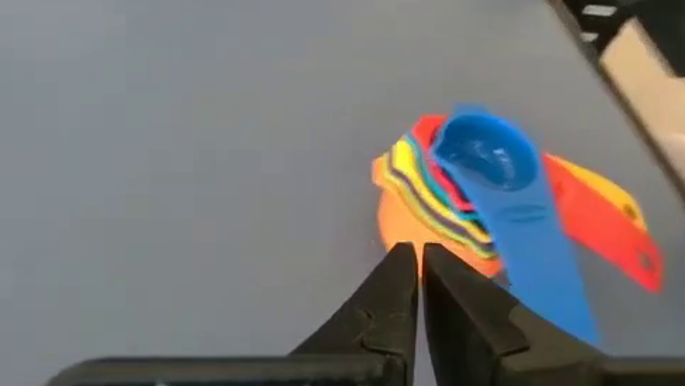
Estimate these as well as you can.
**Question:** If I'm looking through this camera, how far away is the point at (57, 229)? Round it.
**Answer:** Approx. 0.24 meters.

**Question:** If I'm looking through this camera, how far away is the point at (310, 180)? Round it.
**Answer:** Approx. 0.28 meters.

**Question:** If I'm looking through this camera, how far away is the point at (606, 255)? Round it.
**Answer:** Approx. 0.19 meters.

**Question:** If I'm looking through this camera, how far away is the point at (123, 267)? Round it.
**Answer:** Approx. 0.23 meters.

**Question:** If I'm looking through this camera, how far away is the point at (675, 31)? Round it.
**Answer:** Approx. 0.16 meters.

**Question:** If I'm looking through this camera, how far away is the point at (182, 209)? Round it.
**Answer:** Approx. 0.25 meters.

